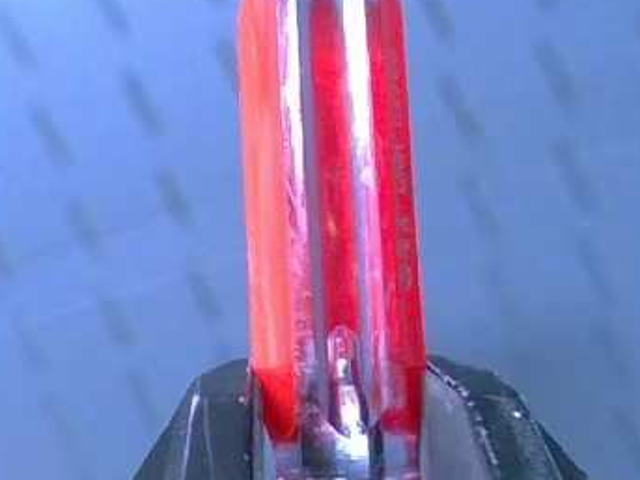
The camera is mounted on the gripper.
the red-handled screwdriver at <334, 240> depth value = 3.8 in
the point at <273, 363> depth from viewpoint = 3.9 in
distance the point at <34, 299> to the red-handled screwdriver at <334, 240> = 5.0 in
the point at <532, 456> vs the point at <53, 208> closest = the point at <532, 456>
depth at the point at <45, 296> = 7.7 in
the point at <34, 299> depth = 7.7 in
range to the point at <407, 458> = 3.7 in
